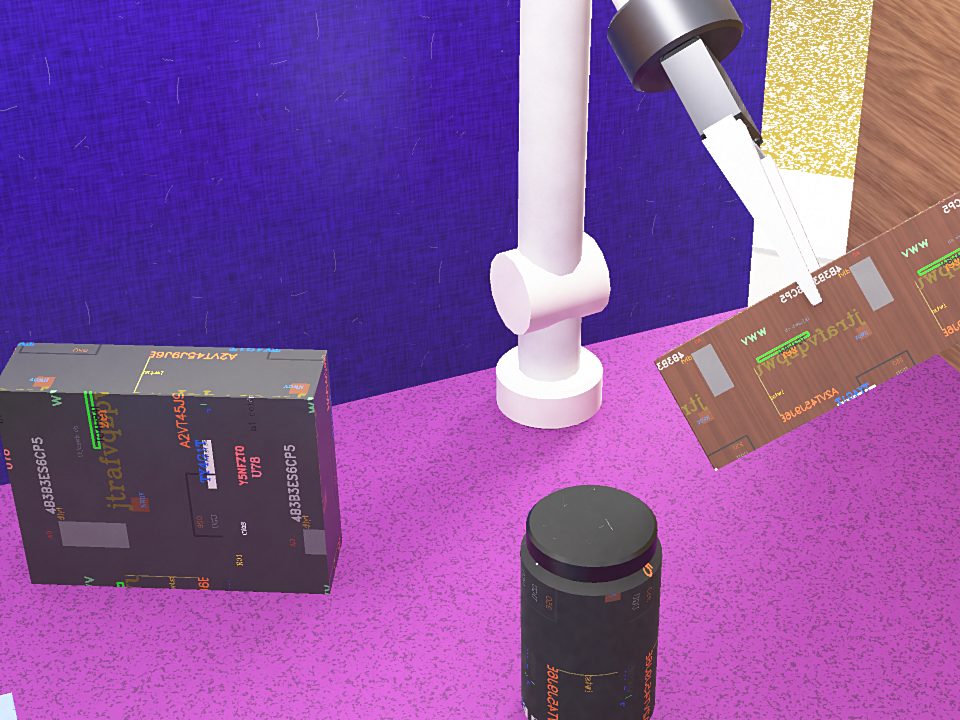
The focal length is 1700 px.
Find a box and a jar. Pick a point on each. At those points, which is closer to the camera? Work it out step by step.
Box: at (173, 466), depth ≈ 109.2 cm
Jar: at (590, 606), depth ≈ 95.2 cm
Comparison: 95.2 < 109.2
Closer: jar
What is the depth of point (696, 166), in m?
1.597
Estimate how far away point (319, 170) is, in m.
1.445
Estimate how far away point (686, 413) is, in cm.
95.4
